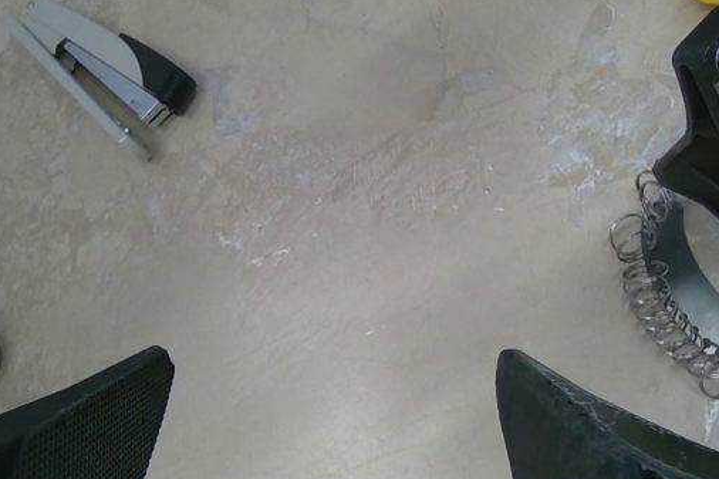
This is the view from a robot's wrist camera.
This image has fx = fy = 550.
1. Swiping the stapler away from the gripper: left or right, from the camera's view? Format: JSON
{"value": "left"}
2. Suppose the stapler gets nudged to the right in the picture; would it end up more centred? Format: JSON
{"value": "yes"}
